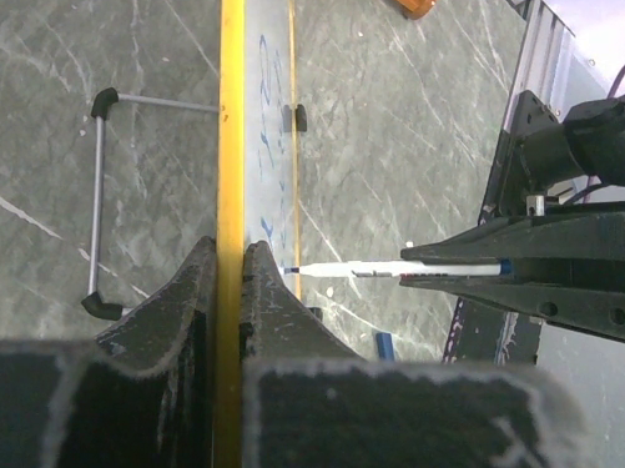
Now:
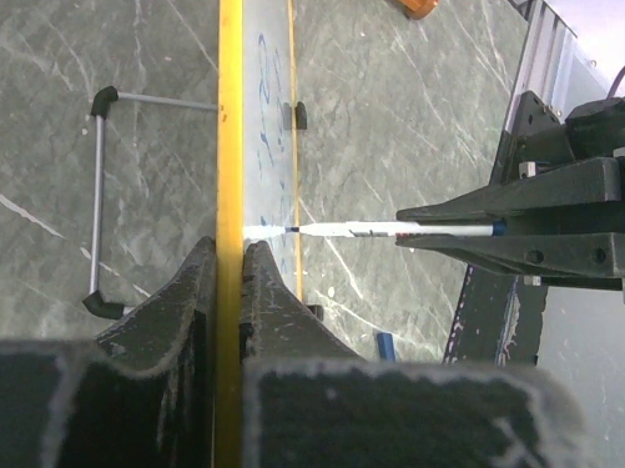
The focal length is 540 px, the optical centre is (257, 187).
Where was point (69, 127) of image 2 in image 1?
[66, 128]
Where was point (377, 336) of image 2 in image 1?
[376, 336]
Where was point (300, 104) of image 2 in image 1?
[299, 106]
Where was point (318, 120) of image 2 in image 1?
[317, 120]
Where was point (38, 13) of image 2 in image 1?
[35, 14]
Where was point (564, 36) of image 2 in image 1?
[562, 35]
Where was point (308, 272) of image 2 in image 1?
[307, 272]
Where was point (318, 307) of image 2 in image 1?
[317, 308]
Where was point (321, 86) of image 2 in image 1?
[319, 86]
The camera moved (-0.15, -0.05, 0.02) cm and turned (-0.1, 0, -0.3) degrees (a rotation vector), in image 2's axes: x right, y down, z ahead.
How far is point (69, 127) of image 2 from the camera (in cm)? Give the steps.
In image 1: (66, 128)
Lens distortion: small
With the camera's turn undone = (66, 128) rotated by (0.1, 0, 0.3) degrees = (66, 126)
Parallax in x = 66 - 69 = -3 px, too small to triangulate
Estimated depth: about 36.0 cm
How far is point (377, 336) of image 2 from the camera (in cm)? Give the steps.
In image 1: (376, 336)
Lens distortion: small
With the camera's turn undone = (376, 336) rotated by (0.1, 0, 0.3) degrees = (375, 336)
Parallax in x = 375 - 377 = -2 px, too small to triangulate
Estimated depth: about 44.8 cm
